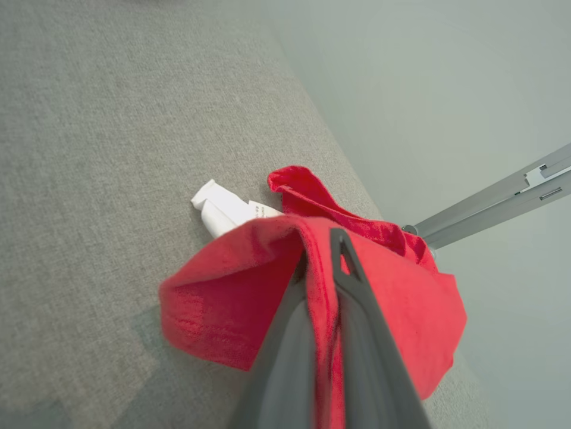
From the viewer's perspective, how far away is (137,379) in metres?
0.15

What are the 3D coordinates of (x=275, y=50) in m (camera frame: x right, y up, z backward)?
(-0.013, 0.217, -0.389)

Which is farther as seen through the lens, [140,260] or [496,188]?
[496,188]

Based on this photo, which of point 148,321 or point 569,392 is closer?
point 148,321

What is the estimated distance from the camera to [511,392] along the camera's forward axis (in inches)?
22.25

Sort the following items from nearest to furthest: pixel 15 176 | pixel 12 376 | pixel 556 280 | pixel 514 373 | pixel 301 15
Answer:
pixel 12 376, pixel 15 176, pixel 556 280, pixel 514 373, pixel 301 15

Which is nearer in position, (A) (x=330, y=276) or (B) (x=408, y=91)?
(A) (x=330, y=276)

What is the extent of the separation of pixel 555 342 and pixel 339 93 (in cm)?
67.2

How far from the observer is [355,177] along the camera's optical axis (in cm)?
36.8

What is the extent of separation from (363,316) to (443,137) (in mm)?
580

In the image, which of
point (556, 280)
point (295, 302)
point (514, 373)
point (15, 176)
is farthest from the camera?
point (514, 373)

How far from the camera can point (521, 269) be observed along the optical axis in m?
0.50

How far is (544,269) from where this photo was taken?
477 mm

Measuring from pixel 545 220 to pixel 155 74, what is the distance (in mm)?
610

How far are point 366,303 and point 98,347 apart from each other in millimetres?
143

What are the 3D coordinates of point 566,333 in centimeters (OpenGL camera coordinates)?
(51.4, -22.0, -47.1)

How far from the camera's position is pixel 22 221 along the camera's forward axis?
157 mm

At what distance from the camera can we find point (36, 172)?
170 millimetres

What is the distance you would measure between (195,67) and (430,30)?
1.519ft

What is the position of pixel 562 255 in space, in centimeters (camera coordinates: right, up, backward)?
(48.2, -7.2, -45.3)

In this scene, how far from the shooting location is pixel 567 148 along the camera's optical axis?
1.344ft

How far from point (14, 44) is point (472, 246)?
68.5 cm

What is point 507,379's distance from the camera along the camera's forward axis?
566mm
